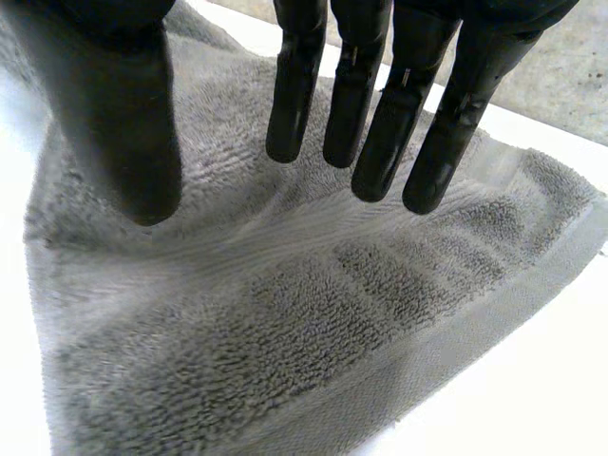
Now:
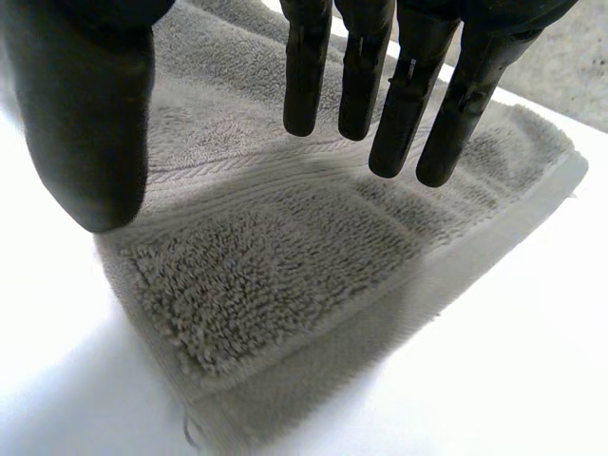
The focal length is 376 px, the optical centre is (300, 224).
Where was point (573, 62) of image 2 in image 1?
[568, 76]
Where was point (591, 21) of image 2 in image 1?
[583, 34]
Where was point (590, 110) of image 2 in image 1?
[590, 124]
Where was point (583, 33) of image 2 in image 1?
[577, 47]
